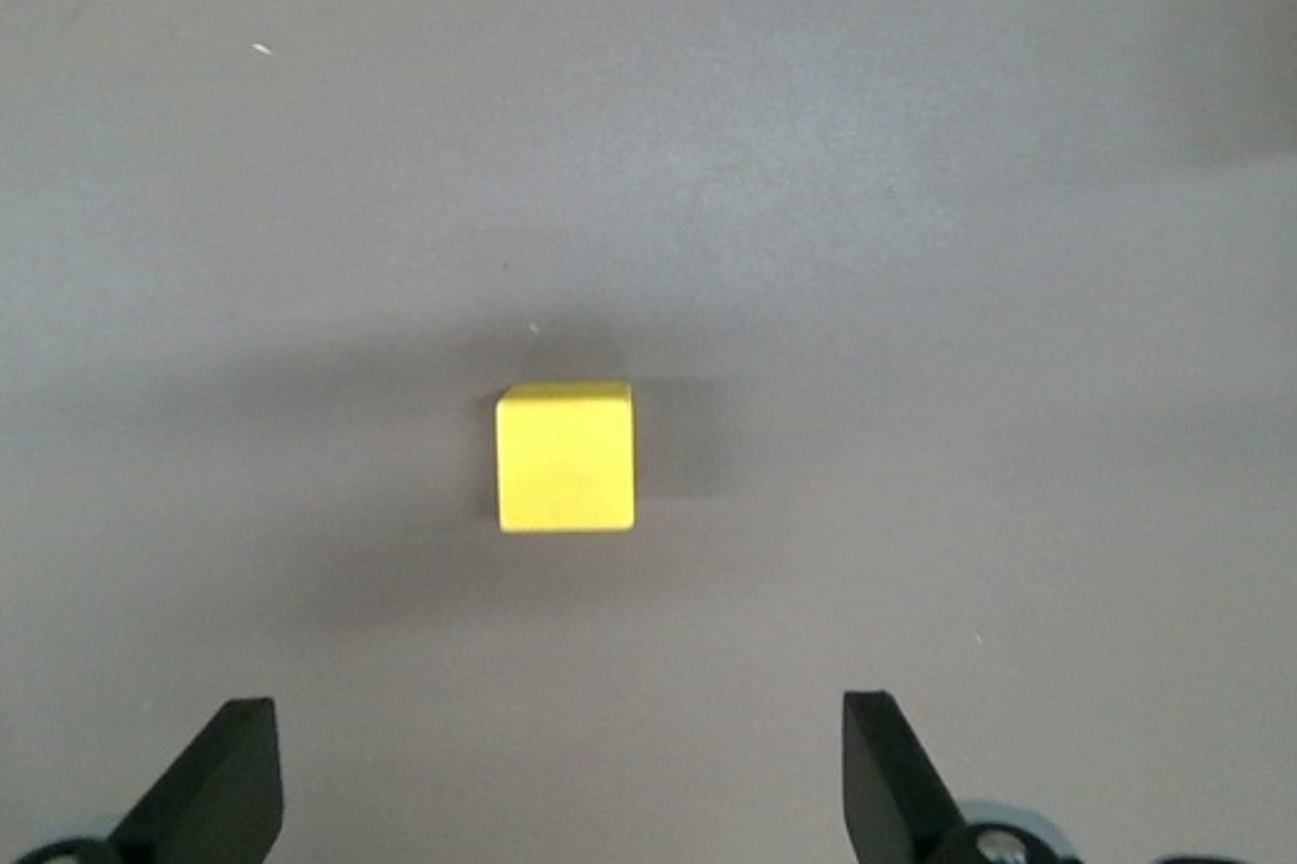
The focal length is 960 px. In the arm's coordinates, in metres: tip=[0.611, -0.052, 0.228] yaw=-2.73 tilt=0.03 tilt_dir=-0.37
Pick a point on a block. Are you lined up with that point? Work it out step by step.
Block: at (565, 434)
Where the gripper would land: (601, 477)
Error right in the picture ≈ -0.012 m
Error up in the picture ≈ 0.016 m
Picture right, in the arm's axes = (cos(yaw), sin(yaw)) = (cos(-2.73), sin(-2.73)) = (-0.916, -0.400)
Picture up, in the arm's axes = (-sin(yaw), cos(yaw)) = (0.400, -0.916)
Move = error right · picture right + error up · picture up = -0.012 · (-0.916, -0.400) + 0.016 · (0.400, -0.916) = (0.017, -0.010) m
New position = tip + move = (0.611, -0.052) + (0.017, -0.010) = (0.628, -0.062) m
Length of the move = √(0.017² + (-0.010)²) = 0.01972 m
Lined up (within 0.02 m)? 0.01972 < 0.02, so yes
